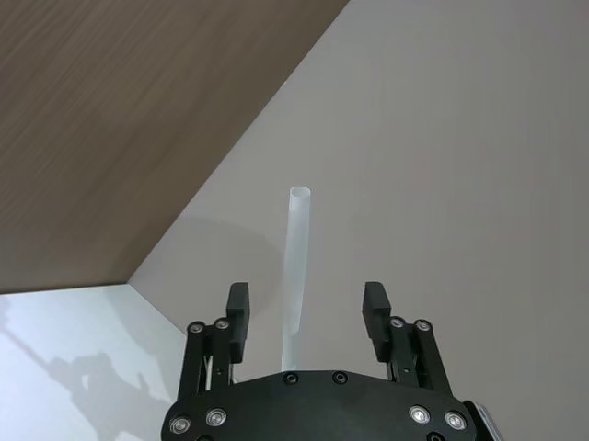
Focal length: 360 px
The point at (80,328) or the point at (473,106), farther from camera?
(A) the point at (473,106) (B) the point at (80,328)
A
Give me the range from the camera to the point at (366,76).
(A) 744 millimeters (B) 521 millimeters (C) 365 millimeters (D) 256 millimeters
A
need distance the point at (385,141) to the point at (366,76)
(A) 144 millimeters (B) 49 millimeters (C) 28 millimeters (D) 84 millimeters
A
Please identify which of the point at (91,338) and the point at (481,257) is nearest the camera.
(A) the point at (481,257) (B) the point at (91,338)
B
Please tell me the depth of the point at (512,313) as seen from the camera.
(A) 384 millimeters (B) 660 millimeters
B
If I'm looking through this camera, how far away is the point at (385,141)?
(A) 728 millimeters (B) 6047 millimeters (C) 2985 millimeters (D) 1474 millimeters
A
